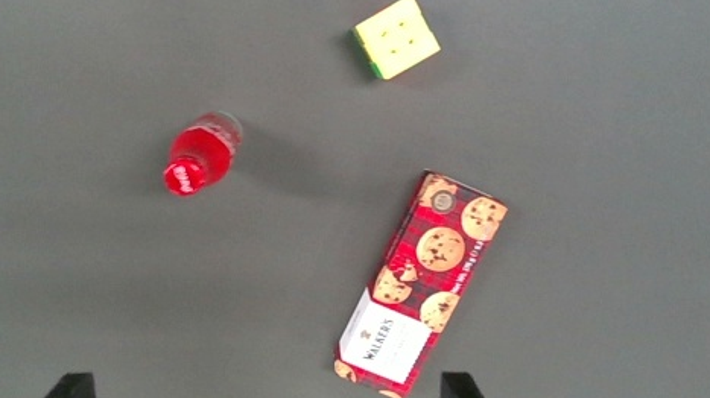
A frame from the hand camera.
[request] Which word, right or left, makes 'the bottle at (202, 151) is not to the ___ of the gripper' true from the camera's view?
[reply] Right
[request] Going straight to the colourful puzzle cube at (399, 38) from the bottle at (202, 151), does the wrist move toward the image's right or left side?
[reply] Right
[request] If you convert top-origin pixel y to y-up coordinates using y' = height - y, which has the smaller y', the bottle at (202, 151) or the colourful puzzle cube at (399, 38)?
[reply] The bottle
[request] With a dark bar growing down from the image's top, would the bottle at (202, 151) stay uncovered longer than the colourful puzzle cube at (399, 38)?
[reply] Yes
